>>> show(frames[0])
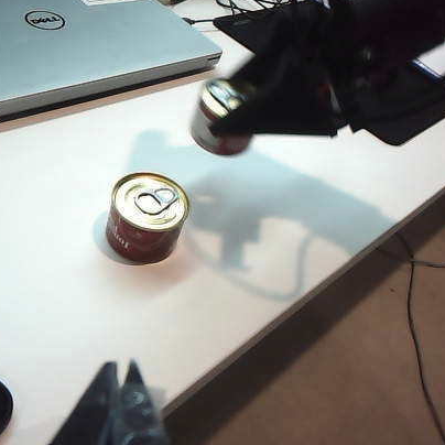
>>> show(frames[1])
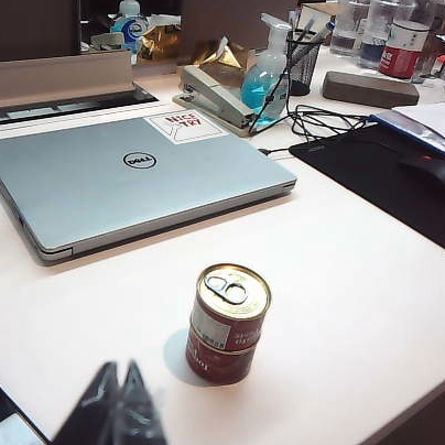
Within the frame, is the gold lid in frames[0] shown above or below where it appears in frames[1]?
Above
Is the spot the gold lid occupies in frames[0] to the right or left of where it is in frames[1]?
Left
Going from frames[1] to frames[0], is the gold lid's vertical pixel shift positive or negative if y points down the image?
Negative
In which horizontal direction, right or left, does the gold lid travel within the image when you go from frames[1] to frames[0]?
Left
